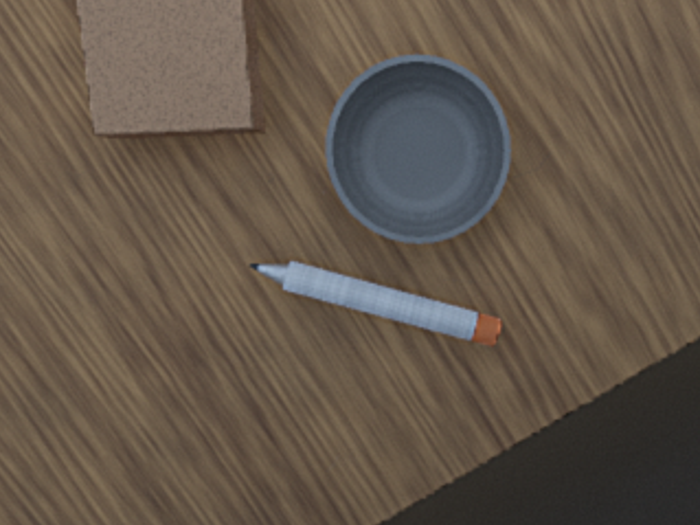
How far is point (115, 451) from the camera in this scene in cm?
35.2

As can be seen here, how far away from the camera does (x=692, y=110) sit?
0.296 m

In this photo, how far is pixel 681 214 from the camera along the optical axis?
0.988 ft

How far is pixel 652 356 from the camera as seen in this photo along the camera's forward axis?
311mm

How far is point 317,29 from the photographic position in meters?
0.315

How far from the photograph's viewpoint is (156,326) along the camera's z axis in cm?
34.1

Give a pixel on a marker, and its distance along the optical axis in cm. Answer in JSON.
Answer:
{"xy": [382, 302], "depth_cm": 31.1}

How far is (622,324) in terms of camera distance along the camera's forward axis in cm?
31.1

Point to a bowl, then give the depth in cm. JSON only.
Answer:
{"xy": [418, 148], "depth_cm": 31.1}

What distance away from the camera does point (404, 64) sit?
11.47 inches
